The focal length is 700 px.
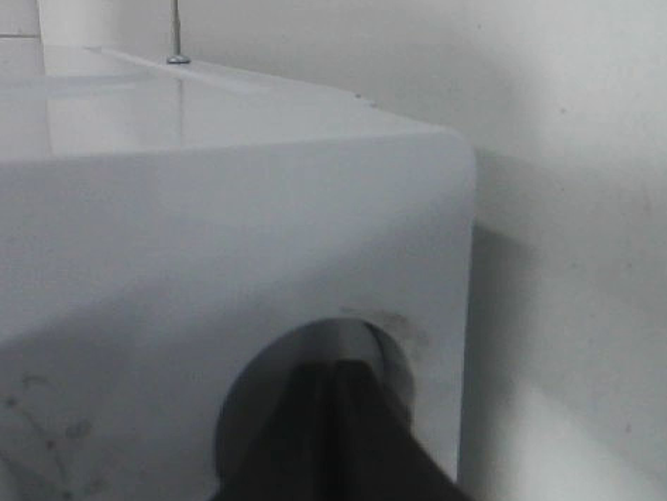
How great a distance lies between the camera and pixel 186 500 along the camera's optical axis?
102 mm

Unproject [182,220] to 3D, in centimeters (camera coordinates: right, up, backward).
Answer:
(-2.0, 0.4, -9.1)

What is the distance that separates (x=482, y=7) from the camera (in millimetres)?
132

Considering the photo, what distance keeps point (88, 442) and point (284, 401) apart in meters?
0.03

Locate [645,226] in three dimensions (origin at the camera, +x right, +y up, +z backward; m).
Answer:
(0.045, 0.004, -0.104)

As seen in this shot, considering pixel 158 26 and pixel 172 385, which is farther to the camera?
pixel 158 26

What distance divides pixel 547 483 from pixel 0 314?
9.5 centimetres

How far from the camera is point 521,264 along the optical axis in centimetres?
12.8

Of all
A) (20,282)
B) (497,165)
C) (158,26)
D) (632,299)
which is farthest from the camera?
(158,26)

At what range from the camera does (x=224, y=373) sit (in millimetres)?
100

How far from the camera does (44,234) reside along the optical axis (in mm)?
84

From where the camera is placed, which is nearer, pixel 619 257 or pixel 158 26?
pixel 619 257

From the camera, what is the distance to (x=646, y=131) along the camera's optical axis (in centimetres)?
10.3

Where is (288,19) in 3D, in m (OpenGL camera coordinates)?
(-0.014, 0.070, -0.211)

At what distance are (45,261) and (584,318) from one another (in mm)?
82

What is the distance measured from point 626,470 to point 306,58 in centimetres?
13.7

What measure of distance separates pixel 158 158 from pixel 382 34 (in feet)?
0.30

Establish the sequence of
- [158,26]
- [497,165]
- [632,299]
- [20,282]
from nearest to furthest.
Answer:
[20,282], [632,299], [497,165], [158,26]

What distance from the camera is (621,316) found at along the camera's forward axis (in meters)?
0.11

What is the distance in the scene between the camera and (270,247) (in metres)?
0.10

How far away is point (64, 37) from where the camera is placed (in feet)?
2.09

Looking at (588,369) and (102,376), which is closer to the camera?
(102,376)

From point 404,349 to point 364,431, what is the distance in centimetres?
2.1
